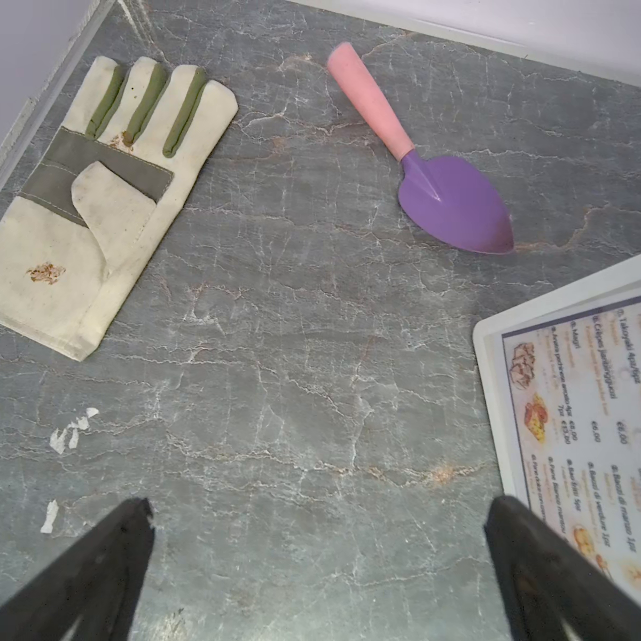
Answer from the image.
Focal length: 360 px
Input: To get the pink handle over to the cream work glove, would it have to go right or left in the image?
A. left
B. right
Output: A.
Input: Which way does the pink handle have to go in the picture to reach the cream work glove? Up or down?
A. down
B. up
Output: A.
